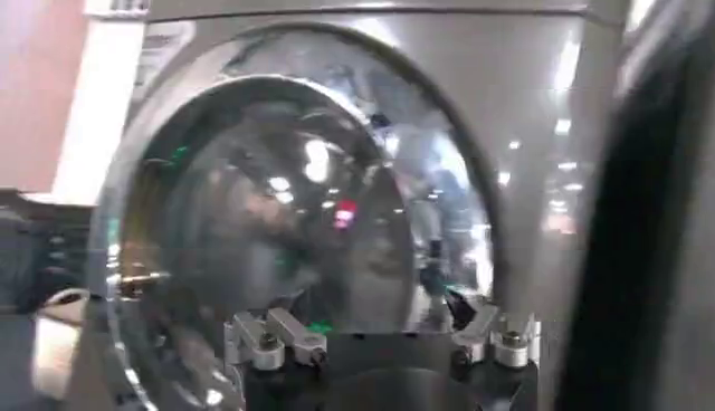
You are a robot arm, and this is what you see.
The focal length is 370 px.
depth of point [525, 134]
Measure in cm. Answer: 31.0 centimetres
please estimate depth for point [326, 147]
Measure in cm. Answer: 27.4 centimetres
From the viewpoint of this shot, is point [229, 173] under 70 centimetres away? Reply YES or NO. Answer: YES
